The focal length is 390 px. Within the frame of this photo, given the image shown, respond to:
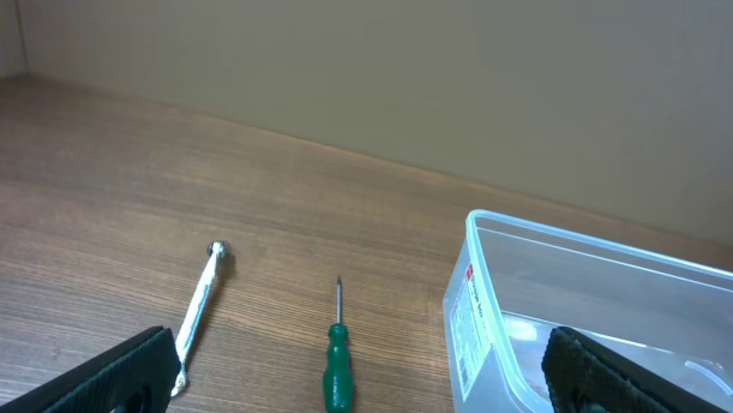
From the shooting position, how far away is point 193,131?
54.0cm

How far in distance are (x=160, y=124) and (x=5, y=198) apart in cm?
22.2

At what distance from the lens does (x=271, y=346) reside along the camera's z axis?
0.28 meters

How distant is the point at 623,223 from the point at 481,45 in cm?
37.7

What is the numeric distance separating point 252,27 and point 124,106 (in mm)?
219

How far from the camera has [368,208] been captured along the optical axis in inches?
18.98

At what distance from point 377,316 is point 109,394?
27.6 cm

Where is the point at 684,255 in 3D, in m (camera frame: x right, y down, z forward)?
(0.485, 0.074, 0.590)

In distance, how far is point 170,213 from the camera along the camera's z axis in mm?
384

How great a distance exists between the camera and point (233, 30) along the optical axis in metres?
0.54

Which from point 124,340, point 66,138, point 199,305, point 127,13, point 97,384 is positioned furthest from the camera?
point 127,13

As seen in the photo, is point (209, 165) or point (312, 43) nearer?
point (209, 165)

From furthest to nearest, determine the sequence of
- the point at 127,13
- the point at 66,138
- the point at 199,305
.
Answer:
1. the point at 127,13
2. the point at 66,138
3. the point at 199,305

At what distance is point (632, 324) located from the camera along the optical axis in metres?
0.37

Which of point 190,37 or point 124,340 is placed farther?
point 190,37

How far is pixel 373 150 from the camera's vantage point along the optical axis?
614 mm

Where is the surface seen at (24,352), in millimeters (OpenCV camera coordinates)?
(-213, 91, 239)

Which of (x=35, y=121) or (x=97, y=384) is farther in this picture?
(x=35, y=121)

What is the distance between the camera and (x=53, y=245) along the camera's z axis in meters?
0.32

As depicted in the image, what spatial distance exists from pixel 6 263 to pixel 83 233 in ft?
0.18

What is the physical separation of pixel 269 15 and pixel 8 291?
1.395ft

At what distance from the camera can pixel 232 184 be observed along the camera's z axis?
0.45 metres

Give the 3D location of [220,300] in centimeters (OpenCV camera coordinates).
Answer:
(-11.7, 7.5, 30.9)
